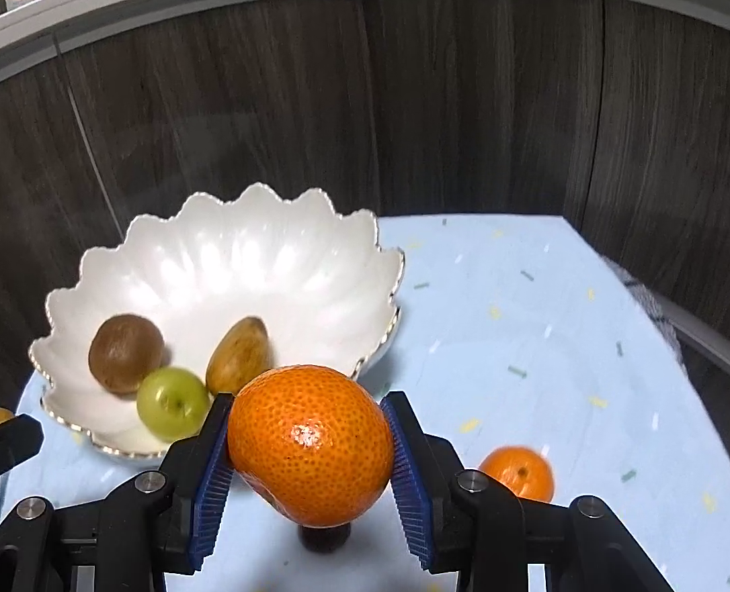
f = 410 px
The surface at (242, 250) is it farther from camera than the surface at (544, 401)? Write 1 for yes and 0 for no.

1

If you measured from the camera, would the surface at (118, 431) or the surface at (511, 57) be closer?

The surface at (118, 431)

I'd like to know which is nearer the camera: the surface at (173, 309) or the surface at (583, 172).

The surface at (173, 309)

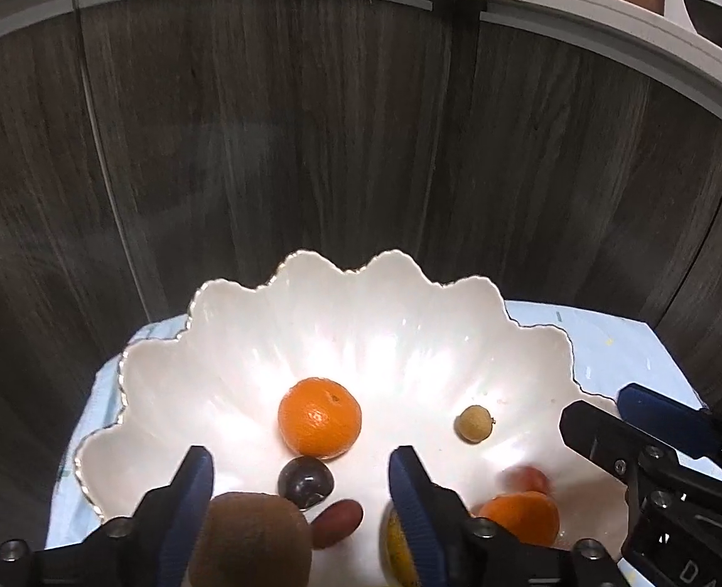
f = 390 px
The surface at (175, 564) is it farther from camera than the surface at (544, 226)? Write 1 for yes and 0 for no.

0

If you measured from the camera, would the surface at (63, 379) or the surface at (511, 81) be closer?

The surface at (63, 379)

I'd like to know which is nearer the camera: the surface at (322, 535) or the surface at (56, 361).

The surface at (322, 535)

